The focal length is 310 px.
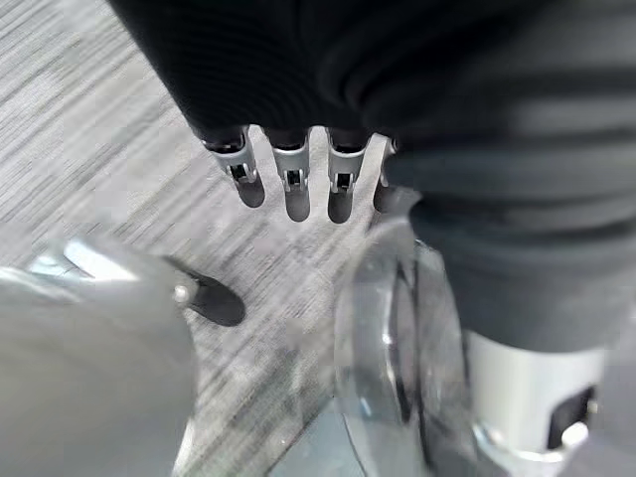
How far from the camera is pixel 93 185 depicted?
0.510m

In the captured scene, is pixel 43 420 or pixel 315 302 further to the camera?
pixel 315 302

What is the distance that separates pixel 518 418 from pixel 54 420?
17.6 centimetres

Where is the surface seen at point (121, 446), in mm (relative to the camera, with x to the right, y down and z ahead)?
(-102, 95, 155)

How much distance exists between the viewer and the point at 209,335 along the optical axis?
0.556 meters

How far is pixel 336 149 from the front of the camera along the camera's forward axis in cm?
14.3

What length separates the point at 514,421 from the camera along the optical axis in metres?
0.064

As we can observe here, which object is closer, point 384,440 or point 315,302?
point 384,440

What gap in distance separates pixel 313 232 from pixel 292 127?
50.1cm

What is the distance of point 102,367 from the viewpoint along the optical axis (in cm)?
16.7

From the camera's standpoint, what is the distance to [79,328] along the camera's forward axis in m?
0.171

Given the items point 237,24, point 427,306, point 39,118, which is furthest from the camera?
point 39,118

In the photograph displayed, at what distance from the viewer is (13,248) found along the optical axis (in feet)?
1.593

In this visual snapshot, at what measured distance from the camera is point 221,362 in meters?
0.562

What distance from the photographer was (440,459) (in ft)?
0.802

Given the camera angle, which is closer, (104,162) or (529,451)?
(529,451)

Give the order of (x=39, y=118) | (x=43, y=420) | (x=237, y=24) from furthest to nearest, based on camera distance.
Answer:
1. (x=39, y=118)
2. (x=43, y=420)
3. (x=237, y=24)

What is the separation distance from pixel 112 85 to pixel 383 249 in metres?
0.541

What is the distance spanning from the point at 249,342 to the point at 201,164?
33.0 centimetres

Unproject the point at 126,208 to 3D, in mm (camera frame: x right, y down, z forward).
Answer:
(-332, -81, 521)

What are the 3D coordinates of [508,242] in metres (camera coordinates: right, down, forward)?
(0.029, -0.002, 0.050)

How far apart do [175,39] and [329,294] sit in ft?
1.830

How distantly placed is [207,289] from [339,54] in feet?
1.623
